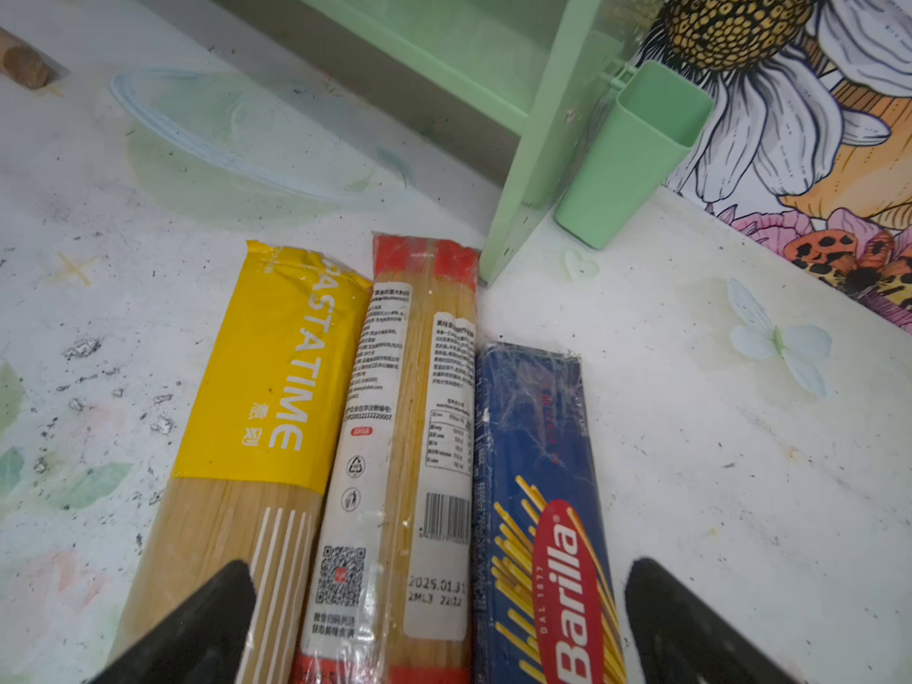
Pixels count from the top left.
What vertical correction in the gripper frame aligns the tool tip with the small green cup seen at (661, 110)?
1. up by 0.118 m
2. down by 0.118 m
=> 1. up by 0.118 m
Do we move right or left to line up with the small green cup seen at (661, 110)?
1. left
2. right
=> 2. right
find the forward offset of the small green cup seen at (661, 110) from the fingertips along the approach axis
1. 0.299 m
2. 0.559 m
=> 1. 0.299 m
